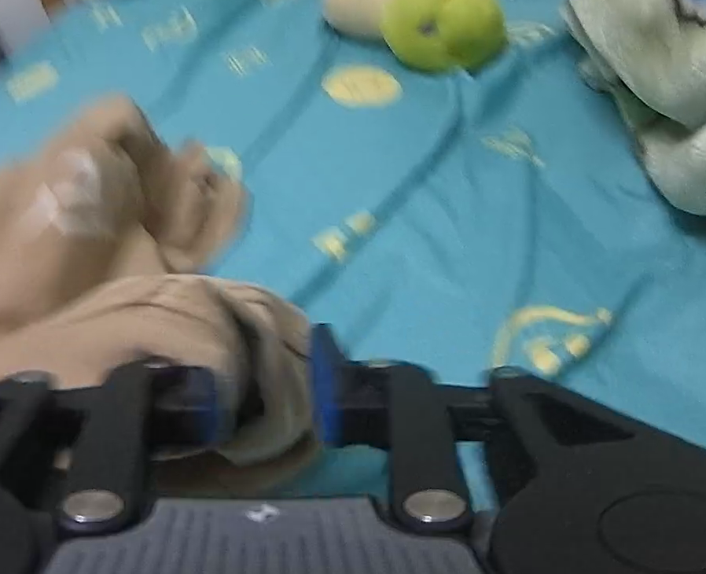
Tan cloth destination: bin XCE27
Of the point at (259,100) and the point at (237,230), which sits deeper in the scene? The point at (259,100).
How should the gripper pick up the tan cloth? Close the jaws on a raised fold of the cloth and lift slowly, without catching the sheet beneath.
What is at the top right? It is a bundled, pale greenish-white piece of soft fabric.
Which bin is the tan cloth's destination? Bin XCE27
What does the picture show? A black gripper reaches toward a crumpled tan cloth on a blue sheet with yellow patterns, with a yellow-green object and a pale bundled fabric farther away.
Find the real distance, not the image one, between the bed located at (453,200) and the point at (259,100). Use inches. ~8.8 inches.
